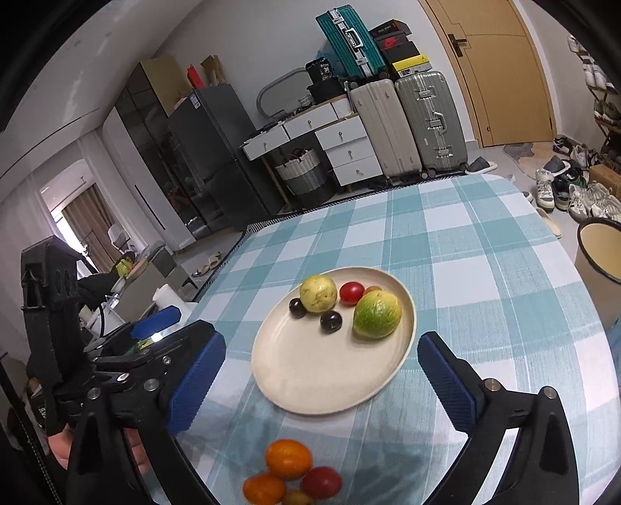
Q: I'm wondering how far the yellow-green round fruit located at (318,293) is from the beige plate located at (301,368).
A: 91 millimeters.
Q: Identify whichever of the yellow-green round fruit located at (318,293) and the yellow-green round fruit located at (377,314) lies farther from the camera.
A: The yellow-green round fruit located at (318,293).
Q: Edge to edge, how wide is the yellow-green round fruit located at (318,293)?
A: 45 millimeters.
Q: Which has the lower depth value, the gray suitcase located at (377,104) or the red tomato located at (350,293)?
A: The red tomato.
